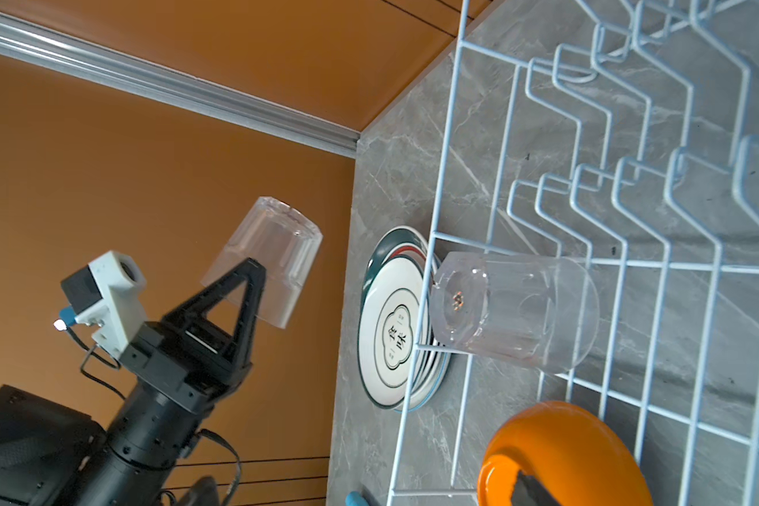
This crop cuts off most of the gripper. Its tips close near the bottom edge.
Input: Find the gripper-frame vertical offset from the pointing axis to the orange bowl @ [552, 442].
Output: down 11.1 cm
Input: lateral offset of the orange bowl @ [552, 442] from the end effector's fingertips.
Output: right 12.1 cm
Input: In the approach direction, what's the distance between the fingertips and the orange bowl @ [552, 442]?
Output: 11.1 cm
